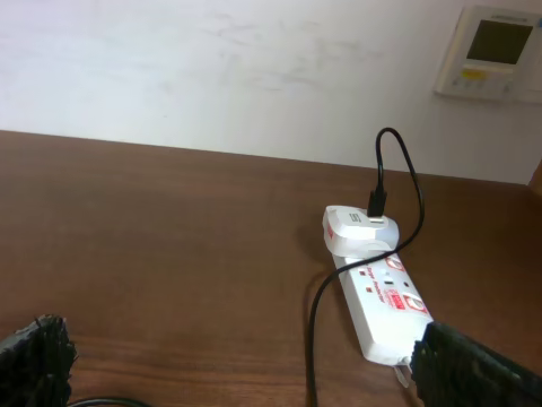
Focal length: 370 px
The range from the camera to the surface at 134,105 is 0.563 meters.
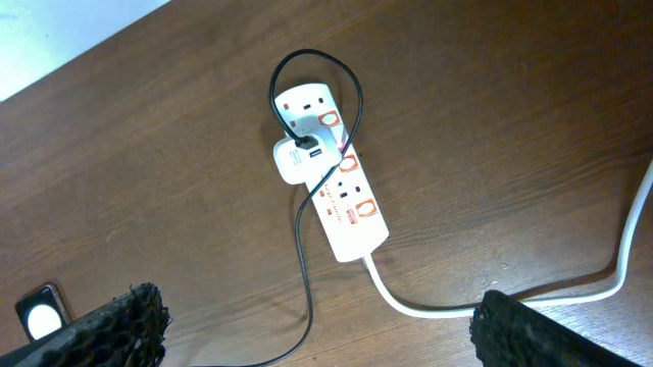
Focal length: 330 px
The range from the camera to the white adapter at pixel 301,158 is 0.346 meters.
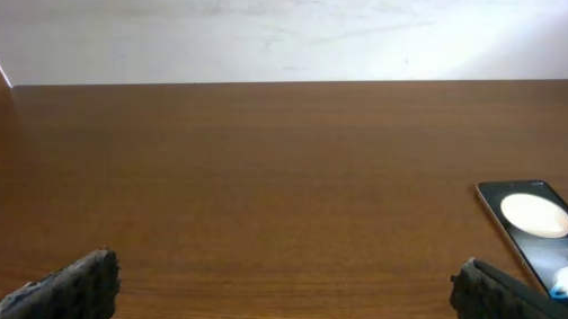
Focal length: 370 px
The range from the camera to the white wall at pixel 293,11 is 0.551 meters.
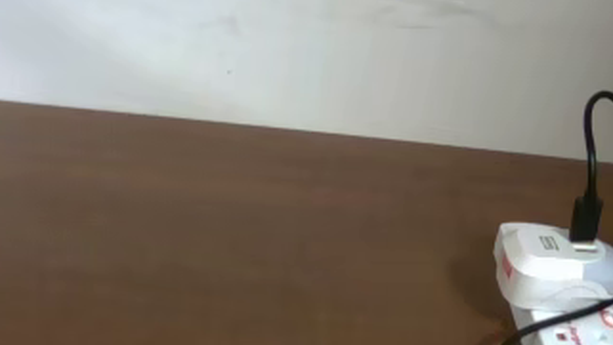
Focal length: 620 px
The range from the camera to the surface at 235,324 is 0.360 meters.
